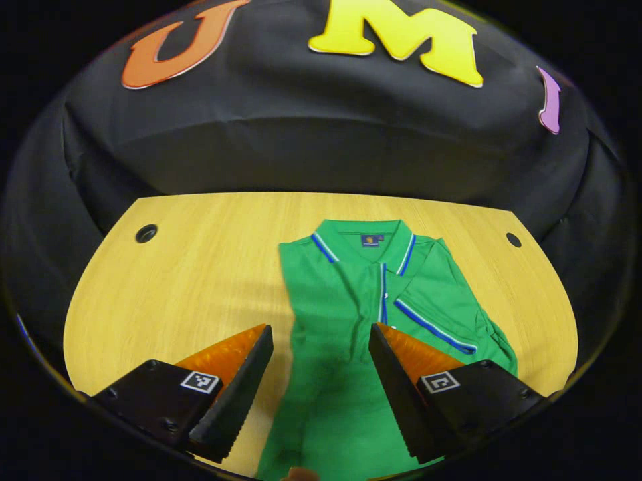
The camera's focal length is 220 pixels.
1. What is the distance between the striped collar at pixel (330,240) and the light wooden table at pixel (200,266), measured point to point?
Approx. 205 mm.
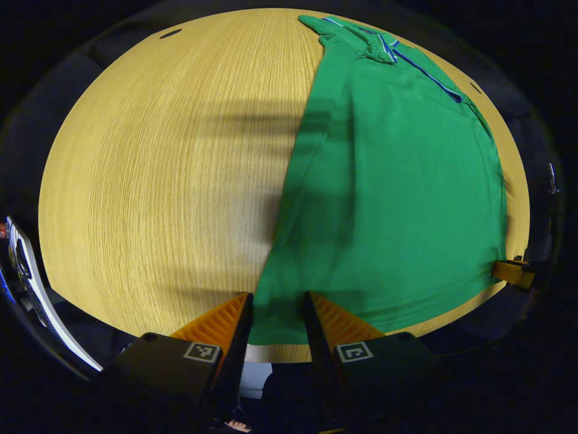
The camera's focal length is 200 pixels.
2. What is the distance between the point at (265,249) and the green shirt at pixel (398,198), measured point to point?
Approx. 116 mm.
